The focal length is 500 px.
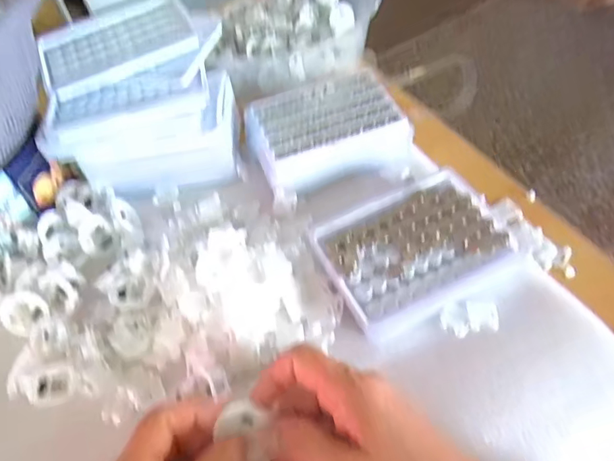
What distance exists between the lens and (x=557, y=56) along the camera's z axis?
1.726m

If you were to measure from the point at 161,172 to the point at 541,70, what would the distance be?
1608mm

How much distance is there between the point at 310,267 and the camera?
1.263ft

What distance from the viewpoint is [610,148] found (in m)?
1.461

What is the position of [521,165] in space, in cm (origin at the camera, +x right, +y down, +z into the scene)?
(60.4, -18.3, 142.0)

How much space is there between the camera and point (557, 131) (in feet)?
5.006

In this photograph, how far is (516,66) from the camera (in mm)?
1720

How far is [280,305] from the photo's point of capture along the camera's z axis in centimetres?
36.4

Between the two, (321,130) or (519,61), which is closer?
(321,130)

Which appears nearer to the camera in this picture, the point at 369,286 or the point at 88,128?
the point at 369,286

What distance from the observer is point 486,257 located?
359 mm

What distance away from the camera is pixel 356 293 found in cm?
35.1

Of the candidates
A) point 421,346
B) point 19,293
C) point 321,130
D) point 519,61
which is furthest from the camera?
point 519,61

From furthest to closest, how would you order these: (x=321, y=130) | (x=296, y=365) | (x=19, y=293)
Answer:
(x=321, y=130) > (x=19, y=293) > (x=296, y=365)

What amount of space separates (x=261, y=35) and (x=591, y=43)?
64.28 inches

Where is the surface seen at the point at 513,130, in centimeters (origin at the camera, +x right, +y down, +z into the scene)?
(62.5, -30.2, 152.7)

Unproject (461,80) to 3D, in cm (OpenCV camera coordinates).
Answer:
(50.3, -48.8, 164.2)

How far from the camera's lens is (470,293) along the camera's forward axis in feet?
1.212

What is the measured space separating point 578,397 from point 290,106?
322mm

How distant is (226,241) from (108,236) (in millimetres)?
116

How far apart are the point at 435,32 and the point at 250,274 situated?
1845 mm

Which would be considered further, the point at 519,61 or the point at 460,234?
the point at 519,61

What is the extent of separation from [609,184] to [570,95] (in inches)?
14.82
